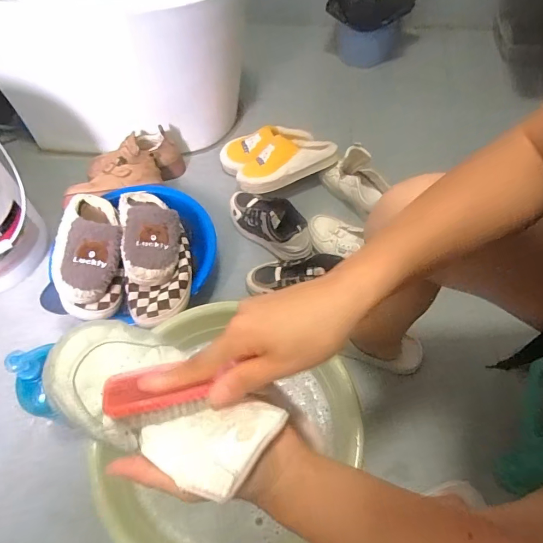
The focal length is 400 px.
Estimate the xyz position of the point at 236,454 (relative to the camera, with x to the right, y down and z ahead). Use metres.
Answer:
(-0.022, 0.116, 0.254)

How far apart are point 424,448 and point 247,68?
3.682ft

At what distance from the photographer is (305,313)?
279 mm

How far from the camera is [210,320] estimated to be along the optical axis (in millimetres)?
713

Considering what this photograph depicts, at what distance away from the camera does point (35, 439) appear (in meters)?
0.738

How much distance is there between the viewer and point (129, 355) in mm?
317

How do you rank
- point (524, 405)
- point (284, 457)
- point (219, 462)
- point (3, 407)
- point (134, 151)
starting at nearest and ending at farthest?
point (219, 462) → point (284, 457) → point (524, 405) → point (3, 407) → point (134, 151)

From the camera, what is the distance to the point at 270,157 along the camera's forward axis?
93.4 cm

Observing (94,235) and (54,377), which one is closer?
(54,377)

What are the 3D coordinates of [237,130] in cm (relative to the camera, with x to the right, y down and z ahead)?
(-9.7, -40.3, 114.3)

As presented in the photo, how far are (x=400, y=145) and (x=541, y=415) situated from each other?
3.059ft

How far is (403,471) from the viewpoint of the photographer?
69.3 centimetres

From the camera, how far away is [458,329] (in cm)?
80.1

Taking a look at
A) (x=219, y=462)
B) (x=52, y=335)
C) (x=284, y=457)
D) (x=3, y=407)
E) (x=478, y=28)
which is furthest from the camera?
(x=478, y=28)

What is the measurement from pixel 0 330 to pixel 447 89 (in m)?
1.406

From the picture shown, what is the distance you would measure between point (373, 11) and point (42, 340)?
114.4 centimetres

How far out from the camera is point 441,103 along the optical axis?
4.262ft

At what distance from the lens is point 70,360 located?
299 mm

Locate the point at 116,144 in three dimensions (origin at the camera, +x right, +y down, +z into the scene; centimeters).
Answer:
(-41.2, -33.8, 106.8)

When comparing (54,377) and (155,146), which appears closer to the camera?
(54,377)

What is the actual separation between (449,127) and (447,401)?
954 mm

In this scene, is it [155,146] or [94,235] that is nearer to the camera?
[94,235]

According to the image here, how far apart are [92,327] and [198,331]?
399 millimetres
